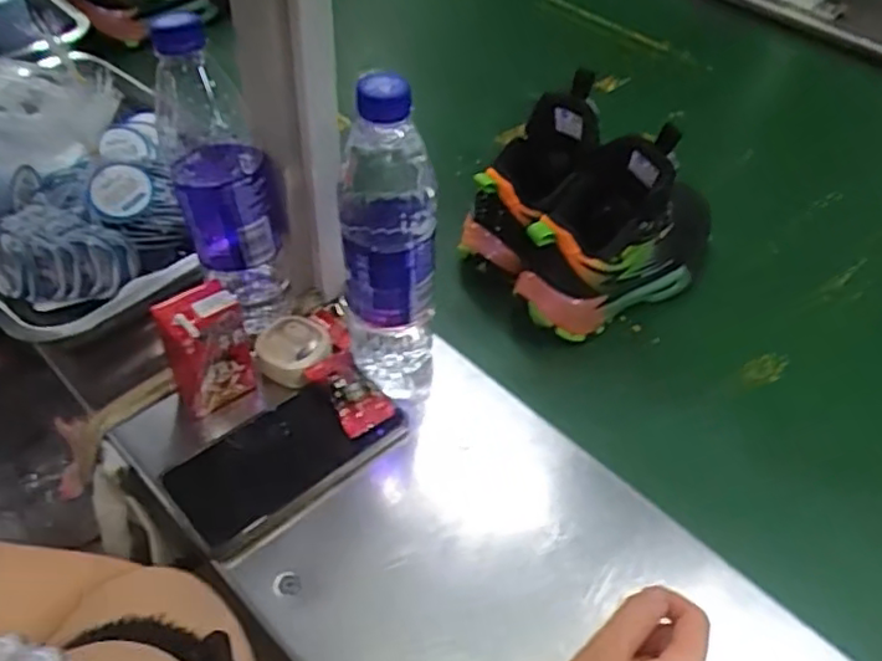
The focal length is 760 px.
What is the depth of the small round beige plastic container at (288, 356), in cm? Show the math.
Edges: (317, 320), (269, 379)
Real size ≈ 5.7 cm
Size in pixels = sqrt((317 - 269)^2 + (379 - 320)^2) = 76 px
Distance = focal length * real size / size in pixels = 760 * 5.7 / 76 = 57.0 cm
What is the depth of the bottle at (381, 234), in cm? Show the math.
Edges: (389, 72), (389, 398)
Real size ≈ 21.6 cm
Size in pixels = 398 - 72 = 326 px
Distance = focal length * real size / size in pixels = 760 * 21.6 / 326 = 50.4 cm
